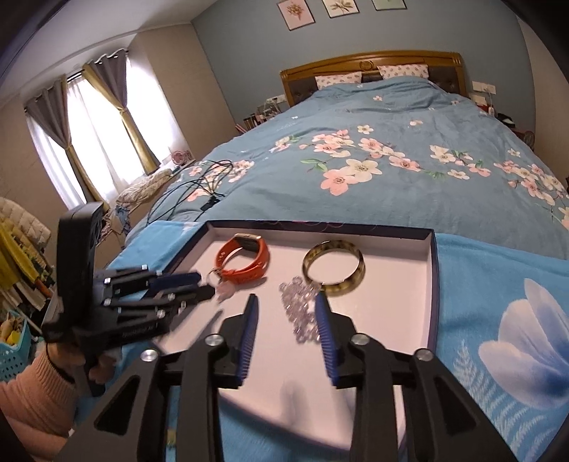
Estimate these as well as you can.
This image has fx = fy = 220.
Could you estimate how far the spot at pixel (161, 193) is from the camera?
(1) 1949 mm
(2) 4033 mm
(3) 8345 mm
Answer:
(1) 1949 mm
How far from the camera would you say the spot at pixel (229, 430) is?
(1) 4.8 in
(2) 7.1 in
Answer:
(1) 4.8 in
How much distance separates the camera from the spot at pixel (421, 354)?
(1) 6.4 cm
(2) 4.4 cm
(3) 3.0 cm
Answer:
(1) 6.4 cm
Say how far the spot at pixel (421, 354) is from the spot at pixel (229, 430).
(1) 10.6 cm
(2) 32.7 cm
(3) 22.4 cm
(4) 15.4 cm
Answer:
(4) 15.4 cm
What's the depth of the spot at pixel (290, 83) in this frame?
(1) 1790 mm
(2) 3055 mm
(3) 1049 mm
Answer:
(1) 1790 mm
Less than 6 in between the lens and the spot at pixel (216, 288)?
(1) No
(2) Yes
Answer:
(1) No
